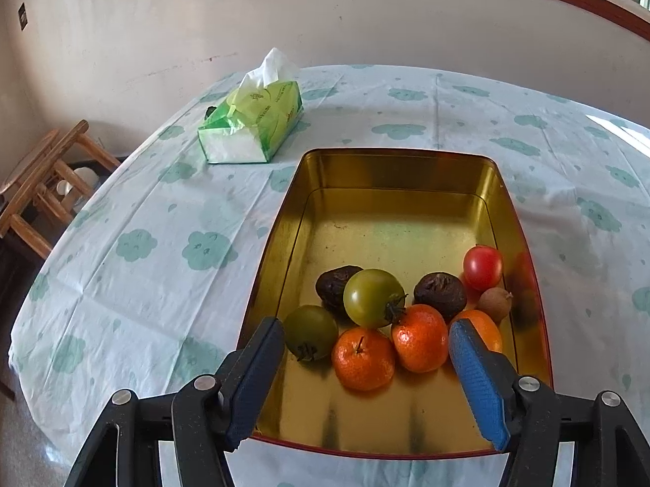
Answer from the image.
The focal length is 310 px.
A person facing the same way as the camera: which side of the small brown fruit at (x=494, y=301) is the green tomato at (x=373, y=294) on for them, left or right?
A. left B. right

A.

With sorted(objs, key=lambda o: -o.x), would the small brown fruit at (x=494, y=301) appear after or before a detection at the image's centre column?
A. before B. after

A.

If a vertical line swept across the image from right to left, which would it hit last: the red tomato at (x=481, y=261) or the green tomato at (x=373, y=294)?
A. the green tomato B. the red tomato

A.

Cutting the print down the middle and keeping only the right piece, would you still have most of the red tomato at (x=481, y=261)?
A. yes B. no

A.

